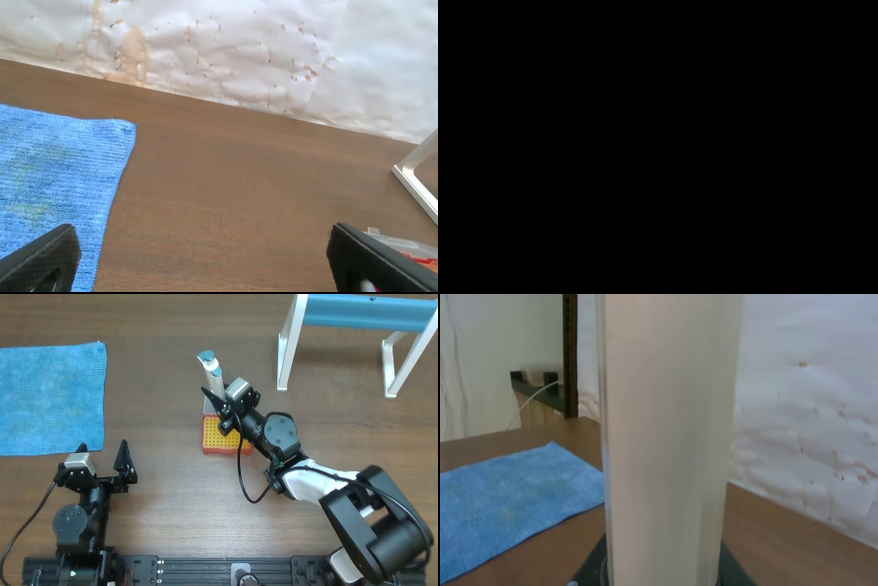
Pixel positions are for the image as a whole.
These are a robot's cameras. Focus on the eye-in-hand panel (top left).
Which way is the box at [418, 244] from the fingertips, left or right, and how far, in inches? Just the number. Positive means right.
11.0
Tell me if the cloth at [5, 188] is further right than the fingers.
No
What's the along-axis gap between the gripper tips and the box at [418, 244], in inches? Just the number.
8.3
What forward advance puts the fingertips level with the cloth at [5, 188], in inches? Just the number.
6.3
